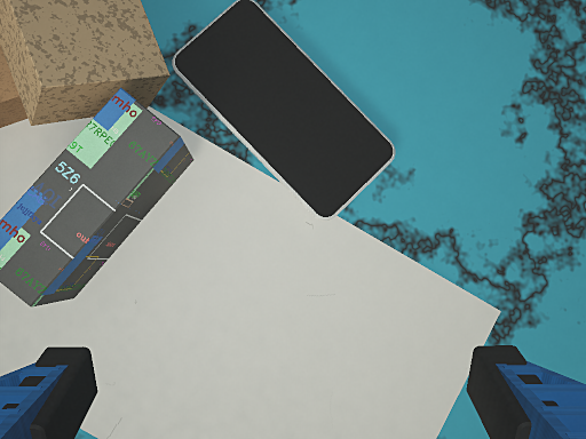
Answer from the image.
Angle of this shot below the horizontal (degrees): 83 degrees
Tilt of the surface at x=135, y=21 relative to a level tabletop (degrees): 31 degrees
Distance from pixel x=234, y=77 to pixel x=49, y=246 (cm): 15.8 cm
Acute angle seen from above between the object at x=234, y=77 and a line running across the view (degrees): 46 degrees
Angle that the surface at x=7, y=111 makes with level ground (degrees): 90 degrees
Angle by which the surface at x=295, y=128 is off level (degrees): 0 degrees
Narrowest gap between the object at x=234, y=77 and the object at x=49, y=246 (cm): 3.1 cm
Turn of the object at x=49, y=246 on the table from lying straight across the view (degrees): 51 degrees
